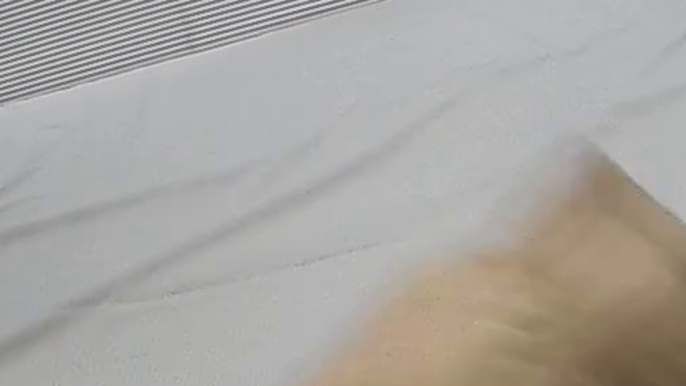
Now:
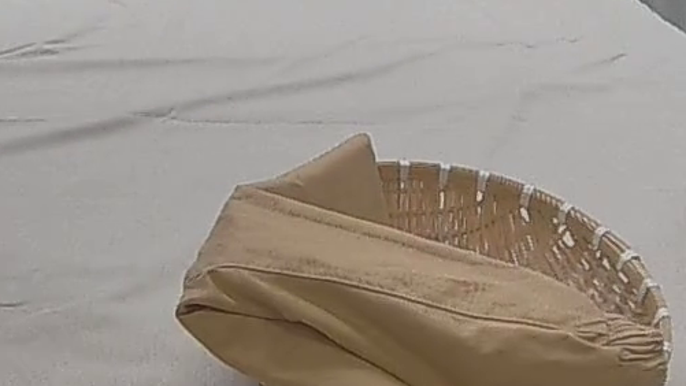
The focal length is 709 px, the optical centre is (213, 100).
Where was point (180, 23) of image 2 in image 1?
[132, 142]
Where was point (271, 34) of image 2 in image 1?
[246, 130]
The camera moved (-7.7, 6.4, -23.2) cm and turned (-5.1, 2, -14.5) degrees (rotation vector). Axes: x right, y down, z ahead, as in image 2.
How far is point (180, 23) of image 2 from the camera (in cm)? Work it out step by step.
Same point in image 1: (132, 142)
Lens distortion: small
With the camera's turn undone = (132, 142) rotated by (5.1, -2, 14.5) degrees = (107, 55)
Shift in x = 107 − 180 = -73 px
Pixels from centre = 107 − 213 = -106 px
Depth = (focal length × move right − pixels from centre × move ahead) ÷ shift = (709 × (-7.7) − (-106) × (-23.2)) ÷ (-73) = (-5459.3 − 2459.2) ÷ (-73) = -7918.5 ÷ (-73) = 108.5 cm
